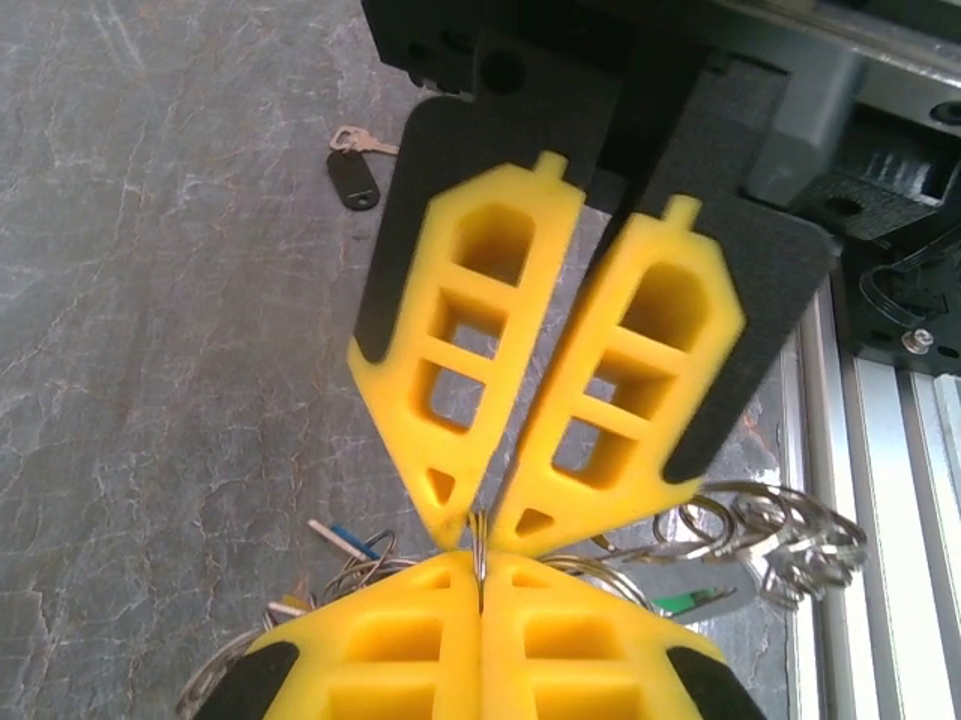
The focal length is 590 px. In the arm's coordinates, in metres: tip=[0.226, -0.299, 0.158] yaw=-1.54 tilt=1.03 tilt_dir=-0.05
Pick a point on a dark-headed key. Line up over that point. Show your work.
Dark-headed key: at (353, 182)
Spot straight below the gripper: (437, 672)
Error right in the picture ~ -0.056 m
Error up in the picture ~ 0.249 m
Picture right, in the arm's axes = (cos(yaw), sin(yaw)) = (cos(-1.54), sin(-1.54)) = (0.031, -1.000)
Picture up, in the arm's axes = (-sin(yaw), cos(yaw)) = (1.000, 0.031)
Move = error right * picture right + error up * picture up = -0.056 * (0.031, -1.000) + 0.249 * (1.000, 0.031) = (0.247, 0.064) m
Target = tip + move = (0.226, -0.299) + (0.247, 0.064) = (0.473, -0.235) m
Length of the move = sqrt(0.247**2 + 0.064**2) = 0.255 m
Lined up to begin with (within 0.02 m)? 0.255 >= 0.02, so no
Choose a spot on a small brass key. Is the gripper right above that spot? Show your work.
Small brass key: at (358, 141)
Spot straight below the gripper: (437, 672)
Error right in the picture ~ -0.057 m
Error up in the picture ~ 0.286 m
Picture right, in the arm's axes = (cos(yaw), sin(yaw)) = (cos(-1.54), sin(-1.54)) = (0.031, -1.000)
Picture up, in the arm's axes = (-sin(yaw), cos(yaw)) = (1.000, 0.031)
Move = error right * picture right + error up * picture up = -0.057 * (0.031, -1.000) + 0.286 * (1.000, 0.031) = (0.284, 0.066) m
Target = tip + move = (0.226, -0.299) + (0.284, 0.066) = (0.510, -0.233) m
Length of the move = sqrt(0.284**2 + 0.066**2) = 0.292 m
Lined up (within 0.02 m)? 0.292 >= 0.02, so no
